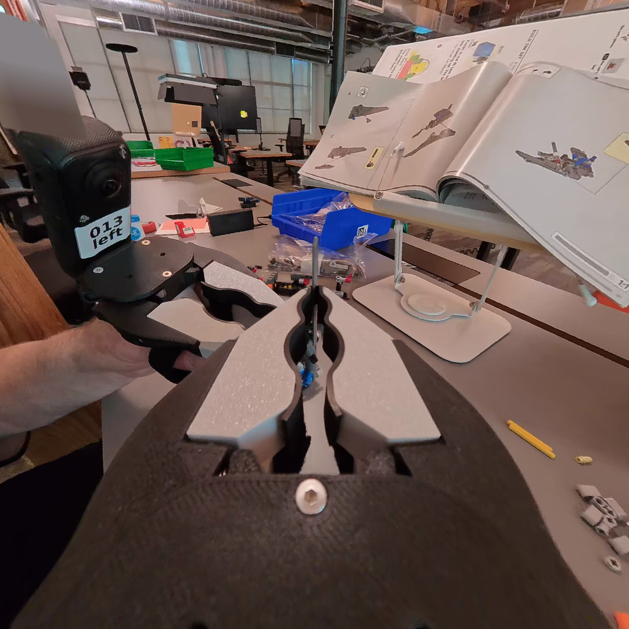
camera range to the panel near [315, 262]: 15.6 centimetres
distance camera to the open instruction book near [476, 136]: 30.4 centimetres
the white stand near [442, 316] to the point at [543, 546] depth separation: 38.2 centimetres
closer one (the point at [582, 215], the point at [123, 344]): the point at [123, 344]
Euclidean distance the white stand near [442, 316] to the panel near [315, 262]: 34.5 centimetres
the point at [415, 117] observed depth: 39.6 centimetres
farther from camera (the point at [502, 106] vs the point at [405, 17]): the point at [405, 17]
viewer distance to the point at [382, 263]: 61.0 centimetres
